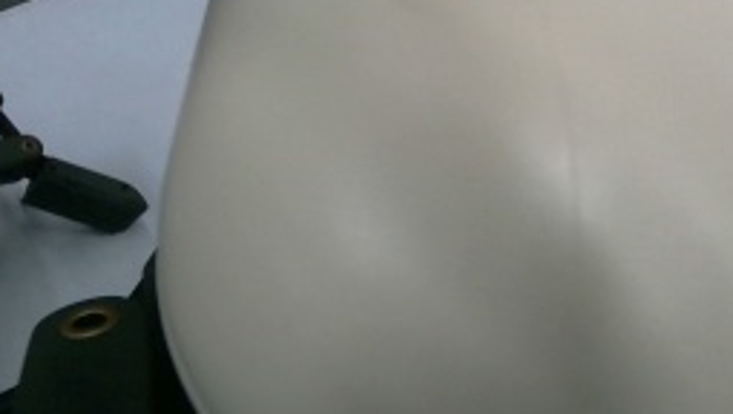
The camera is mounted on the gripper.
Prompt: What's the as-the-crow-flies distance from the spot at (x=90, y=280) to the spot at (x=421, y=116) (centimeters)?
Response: 22.5 cm.

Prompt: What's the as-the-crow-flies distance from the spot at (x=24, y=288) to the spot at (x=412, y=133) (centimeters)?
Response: 23.8 cm.

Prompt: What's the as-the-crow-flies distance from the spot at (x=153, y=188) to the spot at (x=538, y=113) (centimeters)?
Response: 24.1 cm.

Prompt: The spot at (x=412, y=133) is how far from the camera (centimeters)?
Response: 6.1 cm.

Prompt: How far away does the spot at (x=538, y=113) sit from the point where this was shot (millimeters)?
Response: 60 mm.

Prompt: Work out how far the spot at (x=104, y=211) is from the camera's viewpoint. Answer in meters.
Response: 0.249 m.

